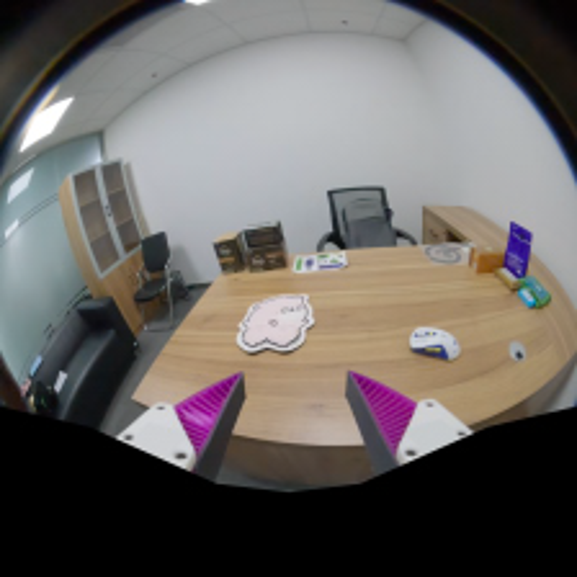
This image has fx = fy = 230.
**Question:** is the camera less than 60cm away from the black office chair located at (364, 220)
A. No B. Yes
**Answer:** A

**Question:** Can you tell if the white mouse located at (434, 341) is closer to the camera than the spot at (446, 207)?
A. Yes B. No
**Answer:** A

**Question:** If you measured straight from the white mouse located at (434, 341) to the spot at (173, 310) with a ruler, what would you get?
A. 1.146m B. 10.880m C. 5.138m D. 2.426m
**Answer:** D

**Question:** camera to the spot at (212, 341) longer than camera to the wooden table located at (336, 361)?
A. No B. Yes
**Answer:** B

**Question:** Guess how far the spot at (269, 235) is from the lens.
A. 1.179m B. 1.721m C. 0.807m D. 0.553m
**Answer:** C

